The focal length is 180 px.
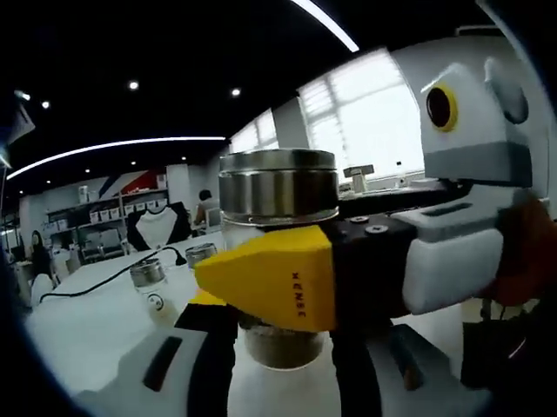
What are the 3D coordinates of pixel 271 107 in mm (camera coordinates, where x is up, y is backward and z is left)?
(1921, -3136, 249)

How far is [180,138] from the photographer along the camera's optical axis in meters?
3.13

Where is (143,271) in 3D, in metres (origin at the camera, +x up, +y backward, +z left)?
(-0.071, -0.148, 0.155)

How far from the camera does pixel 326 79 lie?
7.471 ft

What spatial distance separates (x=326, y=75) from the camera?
2.25m

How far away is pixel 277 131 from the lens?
3.14 metres

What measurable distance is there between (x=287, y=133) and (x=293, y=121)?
246 mm

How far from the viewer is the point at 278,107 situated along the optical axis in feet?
9.87

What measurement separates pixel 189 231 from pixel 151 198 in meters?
4.07

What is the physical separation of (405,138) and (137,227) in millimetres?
2758

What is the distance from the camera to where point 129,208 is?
338.6cm

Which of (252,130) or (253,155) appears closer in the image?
(253,155)

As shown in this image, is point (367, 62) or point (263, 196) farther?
point (367, 62)

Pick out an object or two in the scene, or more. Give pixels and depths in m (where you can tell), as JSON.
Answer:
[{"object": "steel screw lid", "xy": [278, 187], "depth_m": 0.069}, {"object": "black cable", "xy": [106, 281]}, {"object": "white tabletop", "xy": [87, 330]}]

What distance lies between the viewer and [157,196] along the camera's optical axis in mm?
4032

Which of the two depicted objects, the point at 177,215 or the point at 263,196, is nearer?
the point at 263,196

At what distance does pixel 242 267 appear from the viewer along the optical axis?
48mm

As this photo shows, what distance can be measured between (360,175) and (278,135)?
2463 millimetres
